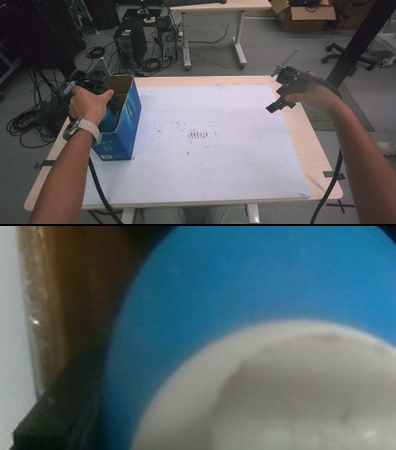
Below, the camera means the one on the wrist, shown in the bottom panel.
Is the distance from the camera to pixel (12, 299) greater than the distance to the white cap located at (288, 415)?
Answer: Yep
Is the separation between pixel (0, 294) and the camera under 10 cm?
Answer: Nope
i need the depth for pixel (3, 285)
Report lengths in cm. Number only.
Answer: 27.9
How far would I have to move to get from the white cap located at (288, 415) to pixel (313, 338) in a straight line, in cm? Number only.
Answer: 1.0
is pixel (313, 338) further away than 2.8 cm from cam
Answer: Yep
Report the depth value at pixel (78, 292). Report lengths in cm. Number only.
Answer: 9.5
